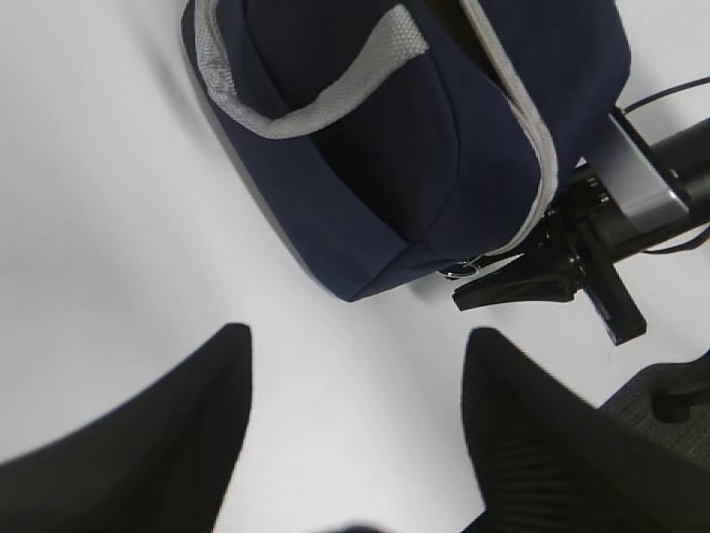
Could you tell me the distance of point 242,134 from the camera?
1.148 ft

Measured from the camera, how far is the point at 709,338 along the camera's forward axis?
45.0cm

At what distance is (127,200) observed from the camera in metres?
0.36

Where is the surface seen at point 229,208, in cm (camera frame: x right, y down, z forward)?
(-8.7, -2.8, 37.6)

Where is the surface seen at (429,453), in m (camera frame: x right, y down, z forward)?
(0.054, 0.147, 0.393)

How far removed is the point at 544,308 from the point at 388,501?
0.19m

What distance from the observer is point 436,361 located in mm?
407

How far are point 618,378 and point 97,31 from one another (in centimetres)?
46.1

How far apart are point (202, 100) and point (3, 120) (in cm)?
12.6

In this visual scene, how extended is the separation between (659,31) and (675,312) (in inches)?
10.56

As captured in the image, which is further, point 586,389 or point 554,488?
point 586,389

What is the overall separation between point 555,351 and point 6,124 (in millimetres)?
420

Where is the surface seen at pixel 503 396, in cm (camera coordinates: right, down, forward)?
(2.7, 2.7, 9.9)

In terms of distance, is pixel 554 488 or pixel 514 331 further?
pixel 514 331

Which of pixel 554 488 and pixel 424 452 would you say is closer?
pixel 554 488

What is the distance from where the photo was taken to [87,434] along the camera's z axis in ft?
0.24

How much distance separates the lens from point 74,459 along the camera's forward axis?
0.07 meters

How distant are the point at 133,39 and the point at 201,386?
0.36 meters

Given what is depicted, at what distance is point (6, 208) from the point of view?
34.8cm

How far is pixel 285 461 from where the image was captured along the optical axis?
372 millimetres

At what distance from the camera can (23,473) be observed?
0.07 metres
